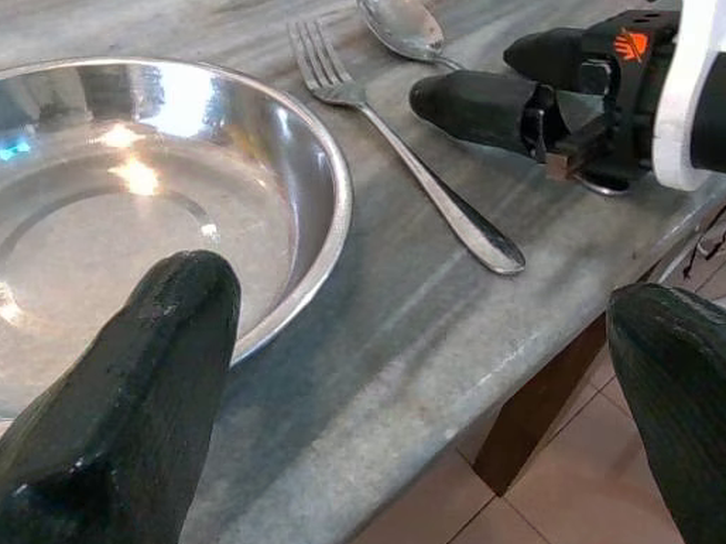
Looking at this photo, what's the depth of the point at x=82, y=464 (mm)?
57 millimetres.

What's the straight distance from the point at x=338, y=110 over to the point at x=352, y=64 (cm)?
4.5 centimetres.

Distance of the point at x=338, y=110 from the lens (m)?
0.263 metres.

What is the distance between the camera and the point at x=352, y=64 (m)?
0.293 metres.

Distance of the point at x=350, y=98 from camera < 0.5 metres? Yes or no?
Yes.

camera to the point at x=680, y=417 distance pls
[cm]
7.7 centimetres.

